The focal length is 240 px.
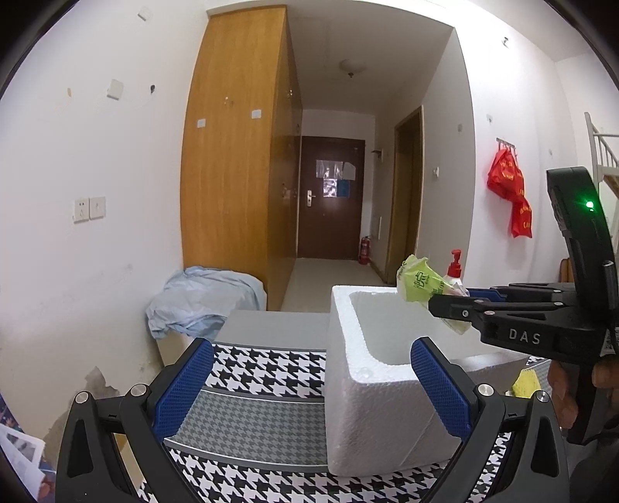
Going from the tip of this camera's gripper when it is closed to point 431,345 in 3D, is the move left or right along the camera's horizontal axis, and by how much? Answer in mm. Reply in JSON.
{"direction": "right", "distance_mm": 57}

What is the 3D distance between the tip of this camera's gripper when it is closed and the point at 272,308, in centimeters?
165.2

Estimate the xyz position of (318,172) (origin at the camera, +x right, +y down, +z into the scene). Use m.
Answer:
(0.117, -1.570, 3.663)

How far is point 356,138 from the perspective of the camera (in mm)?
3483

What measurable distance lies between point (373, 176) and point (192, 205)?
3.118 meters

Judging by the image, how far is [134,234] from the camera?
2.993 ft

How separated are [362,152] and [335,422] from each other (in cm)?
403.4

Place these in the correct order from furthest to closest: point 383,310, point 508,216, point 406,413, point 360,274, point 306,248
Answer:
point 306,248, point 360,274, point 508,216, point 383,310, point 406,413

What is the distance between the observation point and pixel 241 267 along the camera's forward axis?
4.807 feet

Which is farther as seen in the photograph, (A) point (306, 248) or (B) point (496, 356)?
(A) point (306, 248)

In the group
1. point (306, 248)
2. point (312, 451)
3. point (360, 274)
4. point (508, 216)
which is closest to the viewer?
point (312, 451)

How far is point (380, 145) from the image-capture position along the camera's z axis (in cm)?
321.0

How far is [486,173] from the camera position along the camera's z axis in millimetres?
1144

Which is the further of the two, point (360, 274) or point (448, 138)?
point (360, 274)

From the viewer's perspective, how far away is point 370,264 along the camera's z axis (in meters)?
3.845

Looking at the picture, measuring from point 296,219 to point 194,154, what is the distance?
2392mm

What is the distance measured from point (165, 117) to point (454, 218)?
1.978m

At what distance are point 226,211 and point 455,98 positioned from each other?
6.038 feet

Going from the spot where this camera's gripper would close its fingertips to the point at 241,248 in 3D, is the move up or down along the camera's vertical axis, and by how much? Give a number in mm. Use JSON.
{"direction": "up", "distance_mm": 162}

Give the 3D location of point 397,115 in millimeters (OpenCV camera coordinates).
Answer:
(1077, -1927, 2404)

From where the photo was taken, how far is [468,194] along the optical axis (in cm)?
125.8

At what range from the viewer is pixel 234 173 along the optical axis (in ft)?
4.233

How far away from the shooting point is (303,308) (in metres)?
2.263

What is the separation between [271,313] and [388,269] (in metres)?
2.610

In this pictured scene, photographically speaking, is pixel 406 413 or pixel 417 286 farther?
pixel 417 286

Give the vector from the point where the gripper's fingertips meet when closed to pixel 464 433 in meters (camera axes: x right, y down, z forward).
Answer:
(0.052, 0.020, -0.077)

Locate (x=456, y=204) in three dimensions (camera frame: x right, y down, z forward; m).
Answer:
(1.027, -0.454, 1.416)
